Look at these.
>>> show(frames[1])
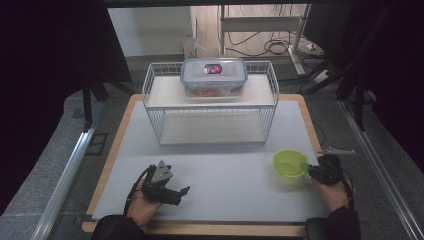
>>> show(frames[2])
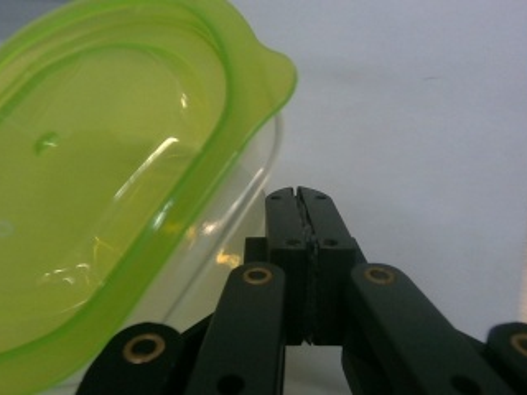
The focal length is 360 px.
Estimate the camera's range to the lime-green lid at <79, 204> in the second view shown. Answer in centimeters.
16 centimetres

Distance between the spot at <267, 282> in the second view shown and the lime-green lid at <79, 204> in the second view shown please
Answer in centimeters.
12 centimetres

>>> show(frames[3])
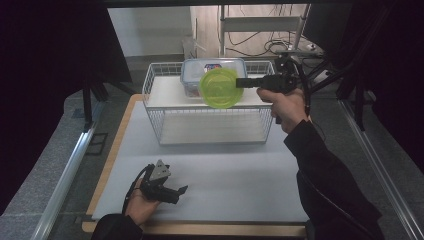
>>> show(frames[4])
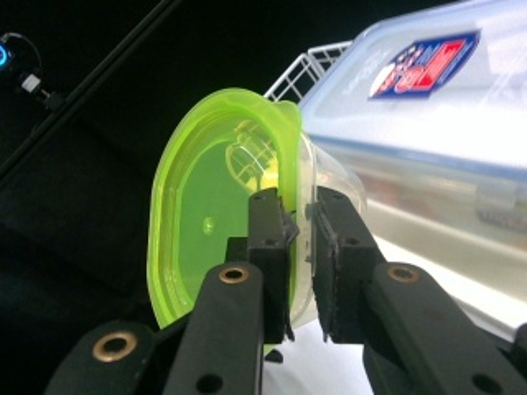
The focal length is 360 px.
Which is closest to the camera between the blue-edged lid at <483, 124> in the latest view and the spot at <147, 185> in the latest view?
The blue-edged lid at <483, 124> in the latest view

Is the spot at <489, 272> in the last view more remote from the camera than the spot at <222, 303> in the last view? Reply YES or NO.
YES

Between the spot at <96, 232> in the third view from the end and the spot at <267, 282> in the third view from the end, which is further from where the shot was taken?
The spot at <96, 232> in the third view from the end

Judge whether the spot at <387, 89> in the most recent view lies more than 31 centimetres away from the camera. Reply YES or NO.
NO

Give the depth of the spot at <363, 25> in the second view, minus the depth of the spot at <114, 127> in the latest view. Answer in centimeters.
-98 centimetres

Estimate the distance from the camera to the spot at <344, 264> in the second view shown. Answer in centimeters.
8 centimetres

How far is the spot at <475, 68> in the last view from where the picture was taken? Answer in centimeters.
17 centimetres

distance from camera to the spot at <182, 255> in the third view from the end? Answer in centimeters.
12 centimetres

